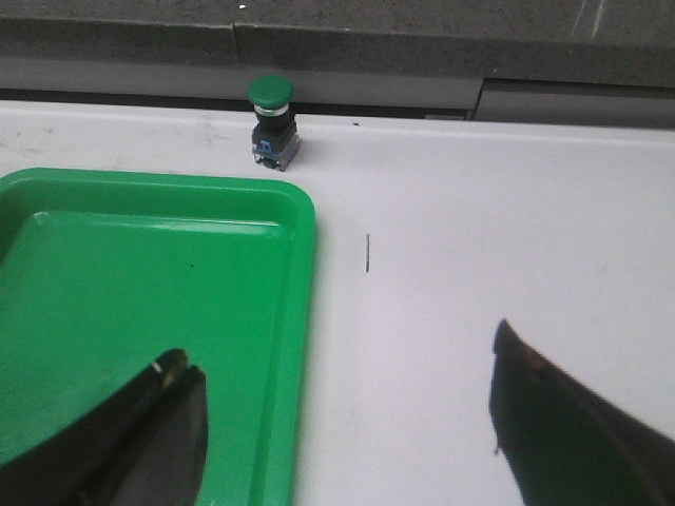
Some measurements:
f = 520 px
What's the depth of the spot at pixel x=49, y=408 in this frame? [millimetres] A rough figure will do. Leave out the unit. 333
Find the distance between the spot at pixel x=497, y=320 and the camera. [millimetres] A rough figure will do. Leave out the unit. 380
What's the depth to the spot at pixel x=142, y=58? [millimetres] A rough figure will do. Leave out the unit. 466
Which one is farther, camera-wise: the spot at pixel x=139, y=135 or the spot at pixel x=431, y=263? spot at pixel x=139, y=135
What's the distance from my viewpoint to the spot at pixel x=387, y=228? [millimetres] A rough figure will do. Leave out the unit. 431
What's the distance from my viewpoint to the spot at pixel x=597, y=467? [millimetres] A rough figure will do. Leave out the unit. 72
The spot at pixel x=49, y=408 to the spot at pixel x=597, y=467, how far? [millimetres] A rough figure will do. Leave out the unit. 349
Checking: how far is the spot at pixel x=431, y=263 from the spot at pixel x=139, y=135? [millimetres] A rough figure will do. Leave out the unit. 297
